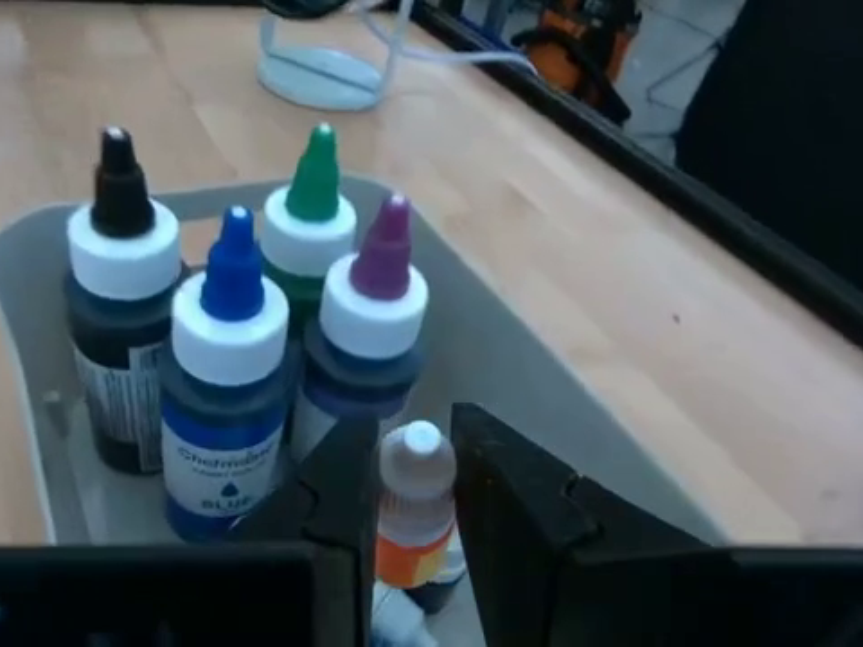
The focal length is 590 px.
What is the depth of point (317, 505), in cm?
6.7
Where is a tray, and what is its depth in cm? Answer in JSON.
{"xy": [491, 367], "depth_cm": 18.6}
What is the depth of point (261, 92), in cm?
45.0
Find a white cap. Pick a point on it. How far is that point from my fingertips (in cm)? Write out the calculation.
Where the fingertips would meet: pixel (413, 427), depth ≈ 10.9 cm
White cap: pixel (124, 268), depth ≈ 14.0 cm
Forward = object depth - fingertip depth = 14.0 - 10.9 = 3.1 cm
Right of the fingertips ≈ -6.6 cm
Down from the fingertips ≈ -3.3 cm
Distance = √(forward² + right² + down²) = √(3.1² + (-6.6)² + (-3.3)²) = 8.0 cm
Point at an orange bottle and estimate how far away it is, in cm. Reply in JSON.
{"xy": [416, 452], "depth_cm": 9.2}
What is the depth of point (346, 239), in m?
0.16
